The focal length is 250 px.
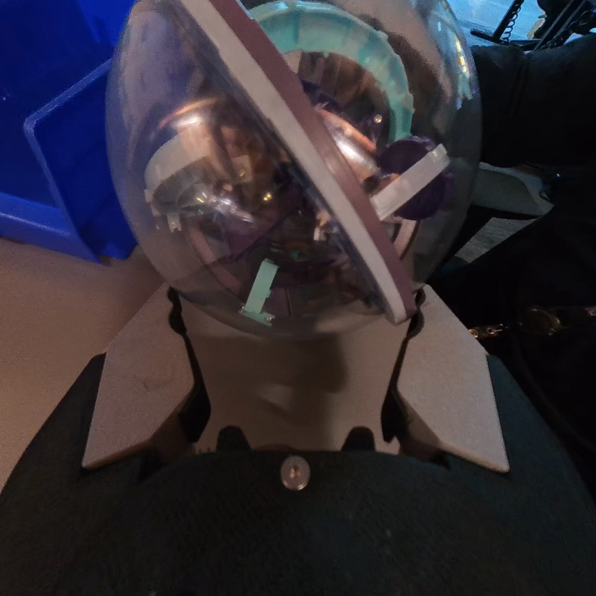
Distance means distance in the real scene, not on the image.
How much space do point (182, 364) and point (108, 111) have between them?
8.1 cm

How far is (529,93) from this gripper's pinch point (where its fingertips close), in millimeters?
355

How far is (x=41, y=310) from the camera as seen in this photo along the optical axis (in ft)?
0.529

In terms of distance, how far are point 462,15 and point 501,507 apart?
16.533 ft

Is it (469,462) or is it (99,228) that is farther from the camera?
(99,228)

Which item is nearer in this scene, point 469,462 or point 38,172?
point 469,462

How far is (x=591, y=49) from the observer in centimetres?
24.7

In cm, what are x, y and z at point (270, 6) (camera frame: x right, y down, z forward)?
(-0.7, -7.6, 6.5)

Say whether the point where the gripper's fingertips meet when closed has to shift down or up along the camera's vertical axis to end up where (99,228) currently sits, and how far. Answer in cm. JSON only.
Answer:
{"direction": "up", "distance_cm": 2.6}

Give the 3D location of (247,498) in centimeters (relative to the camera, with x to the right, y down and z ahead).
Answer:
(-0.9, 3.7, 4.6)

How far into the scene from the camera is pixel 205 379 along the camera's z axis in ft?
0.521

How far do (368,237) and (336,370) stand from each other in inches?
5.14

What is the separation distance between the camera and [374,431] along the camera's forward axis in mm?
160

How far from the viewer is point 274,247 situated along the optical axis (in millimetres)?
76

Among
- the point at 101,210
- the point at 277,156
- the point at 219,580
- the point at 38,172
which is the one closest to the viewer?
the point at 219,580

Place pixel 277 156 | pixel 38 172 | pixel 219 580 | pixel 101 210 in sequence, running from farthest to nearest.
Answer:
pixel 38 172 > pixel 101 210 > pixel 277 156 > pixel 219 580

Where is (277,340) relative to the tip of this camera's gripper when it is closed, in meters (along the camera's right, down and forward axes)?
(-0.015, 0.045, 0.024)

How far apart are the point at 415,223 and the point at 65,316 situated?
0.684ft

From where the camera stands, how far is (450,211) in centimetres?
8.2

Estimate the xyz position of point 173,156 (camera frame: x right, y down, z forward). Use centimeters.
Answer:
(-3.4, -3.9, 6.9)

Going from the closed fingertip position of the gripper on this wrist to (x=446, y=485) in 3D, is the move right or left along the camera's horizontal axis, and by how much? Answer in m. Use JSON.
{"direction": "right", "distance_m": 0.029}

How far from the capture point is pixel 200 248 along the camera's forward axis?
8.1 cm

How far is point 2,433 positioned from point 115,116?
0.171 meters

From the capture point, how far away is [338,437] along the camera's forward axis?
156 millimetres

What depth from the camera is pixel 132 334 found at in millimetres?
89

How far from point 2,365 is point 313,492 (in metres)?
0.200

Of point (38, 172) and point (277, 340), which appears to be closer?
point (277, 340)
